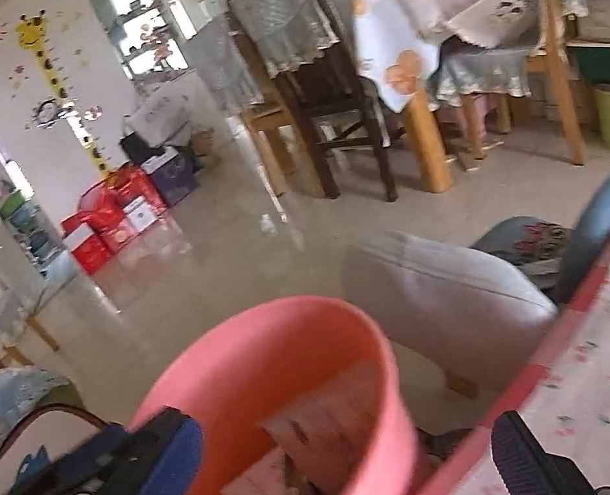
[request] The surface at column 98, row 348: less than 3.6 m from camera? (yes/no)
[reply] yes
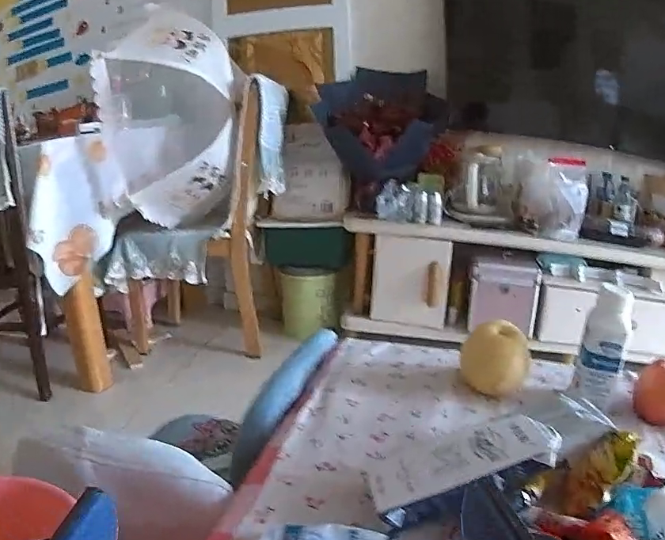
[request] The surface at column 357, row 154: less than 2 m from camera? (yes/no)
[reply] yes
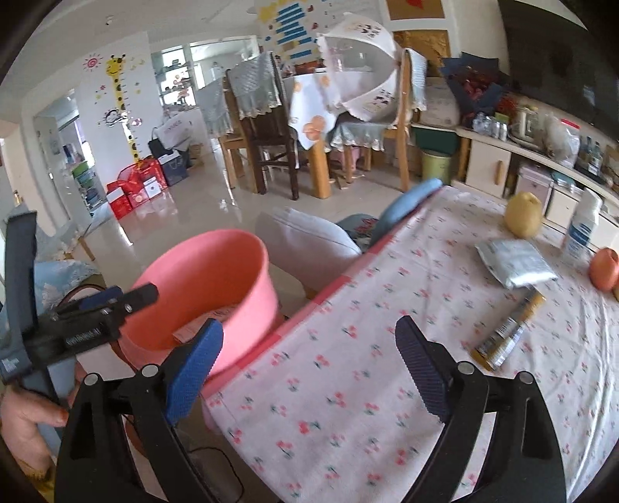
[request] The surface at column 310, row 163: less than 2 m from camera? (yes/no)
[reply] yes
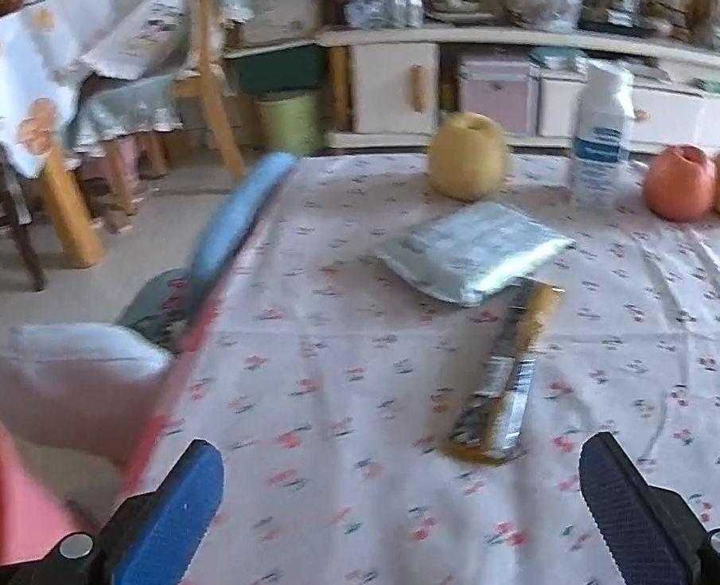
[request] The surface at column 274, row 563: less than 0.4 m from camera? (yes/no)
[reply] yes
